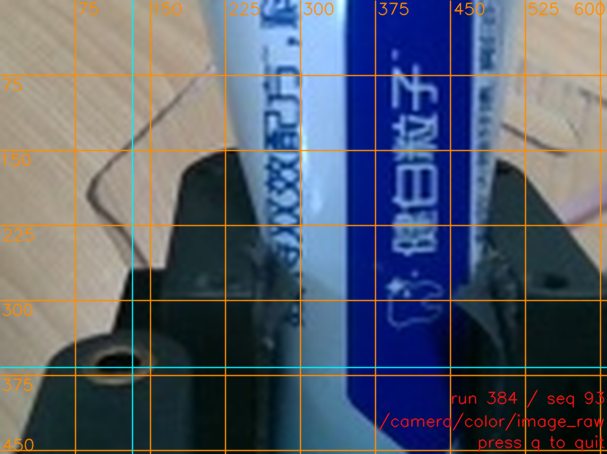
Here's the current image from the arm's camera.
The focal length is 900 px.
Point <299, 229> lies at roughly 7.9 centimetres from the camera.
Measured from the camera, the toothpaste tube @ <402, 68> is 7.3 centimetres away.
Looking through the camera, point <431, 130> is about 7.5 centimetres away.
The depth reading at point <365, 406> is 8.2 centimetres.
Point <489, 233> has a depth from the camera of 8.5 centimetres.
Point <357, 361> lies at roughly 8.1 centimetres from the camera.
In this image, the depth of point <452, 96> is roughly 7.5 centimetres.
